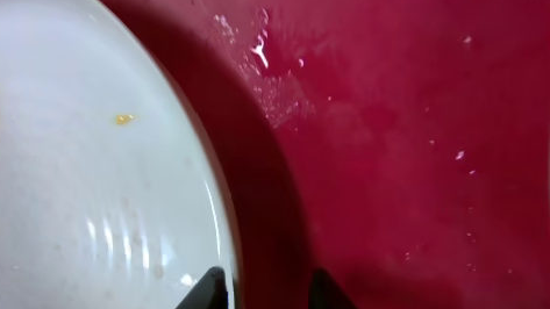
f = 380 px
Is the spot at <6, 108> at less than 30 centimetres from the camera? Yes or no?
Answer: Yes
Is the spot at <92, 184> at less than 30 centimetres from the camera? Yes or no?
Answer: Yes
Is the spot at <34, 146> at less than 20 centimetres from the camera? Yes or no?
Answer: Yes
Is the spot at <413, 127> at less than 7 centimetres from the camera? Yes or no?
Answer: No
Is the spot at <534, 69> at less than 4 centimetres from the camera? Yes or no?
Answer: No
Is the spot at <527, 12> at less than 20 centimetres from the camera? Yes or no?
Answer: Yes
